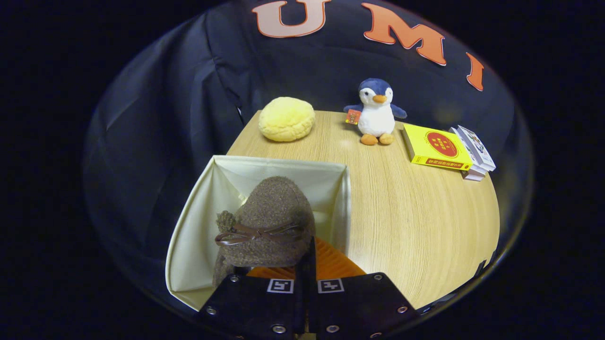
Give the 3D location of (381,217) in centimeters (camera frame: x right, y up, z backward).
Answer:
(16.6, -10.5, -30.5)

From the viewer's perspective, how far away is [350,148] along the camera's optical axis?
0.43 metres

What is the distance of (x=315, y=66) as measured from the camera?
47.5 cm

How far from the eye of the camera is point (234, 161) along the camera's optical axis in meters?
0.20

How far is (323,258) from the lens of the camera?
10.0 centimetres

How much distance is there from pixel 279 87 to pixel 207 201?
0.67 meters

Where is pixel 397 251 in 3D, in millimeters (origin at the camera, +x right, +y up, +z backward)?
(193, -184, -250)

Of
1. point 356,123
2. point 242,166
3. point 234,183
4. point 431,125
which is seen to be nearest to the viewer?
point 242,166

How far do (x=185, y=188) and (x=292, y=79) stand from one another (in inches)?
31.52

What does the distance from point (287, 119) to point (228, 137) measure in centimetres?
55.8

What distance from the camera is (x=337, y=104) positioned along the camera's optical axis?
61.4cm

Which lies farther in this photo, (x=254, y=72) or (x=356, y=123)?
(x=254, y=72)

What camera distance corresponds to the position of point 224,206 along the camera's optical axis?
24.2cm

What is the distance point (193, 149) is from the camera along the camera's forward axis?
2.055ft

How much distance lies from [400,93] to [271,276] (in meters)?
0.73

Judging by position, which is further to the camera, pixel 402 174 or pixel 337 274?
pixel 402 174

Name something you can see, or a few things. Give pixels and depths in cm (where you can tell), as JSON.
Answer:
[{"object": "open cream fabric storage box", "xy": [189, 245]}, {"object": "wooden table", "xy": [416, 213], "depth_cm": 30.2}, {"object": "brown fuzzy shoe", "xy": [274, 219]}, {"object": "plush penguin", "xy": [376, 113], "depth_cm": 37.7}, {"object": "round yellow cushion", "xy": [286, 119], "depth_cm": 36.8}, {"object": "yellow book", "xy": [437, 147], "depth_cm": 36.8}]

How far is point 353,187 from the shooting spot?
355 millimetres
